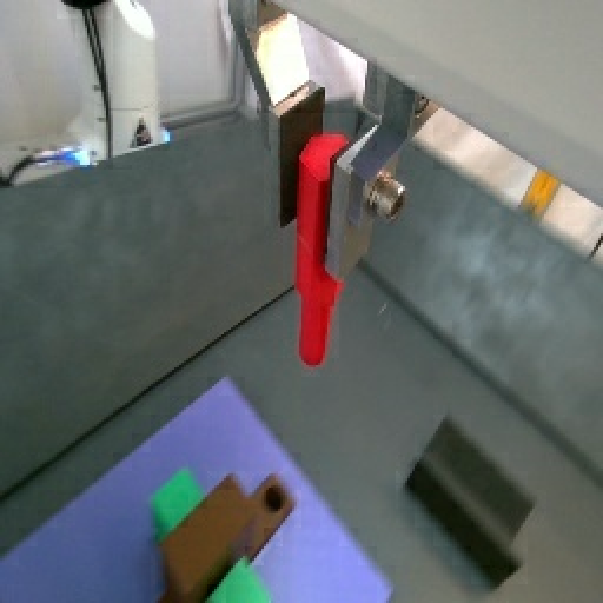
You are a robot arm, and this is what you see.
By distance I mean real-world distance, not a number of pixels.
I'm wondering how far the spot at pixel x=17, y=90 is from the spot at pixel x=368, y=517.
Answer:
Best guess: 36.7in.
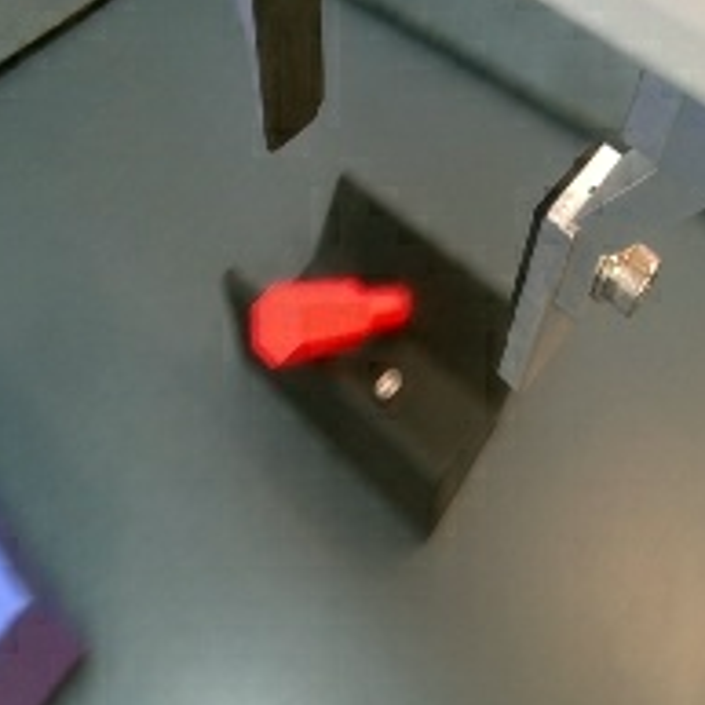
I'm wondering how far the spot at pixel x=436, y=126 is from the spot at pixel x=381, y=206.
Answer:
Best guess: 4.3in.
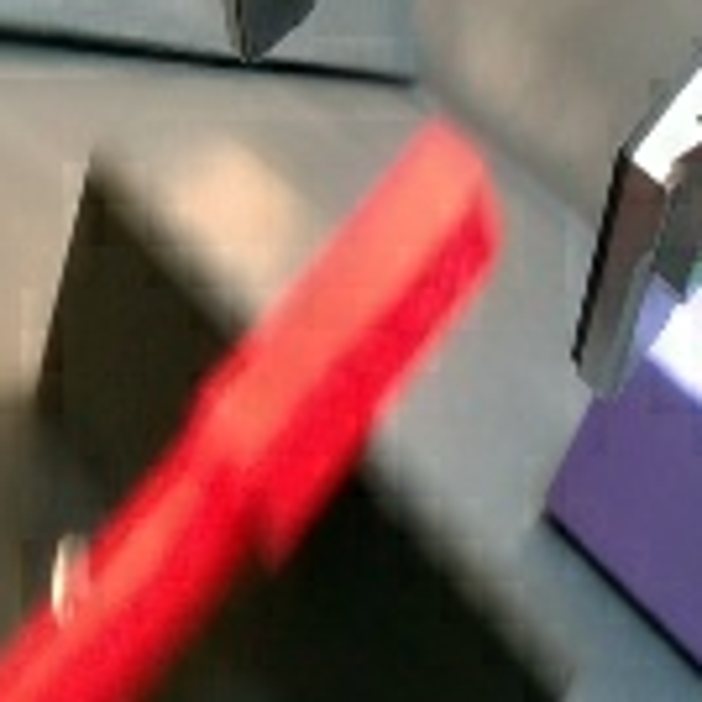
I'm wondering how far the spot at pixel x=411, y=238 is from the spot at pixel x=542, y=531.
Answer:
Best guess: 5.6in.
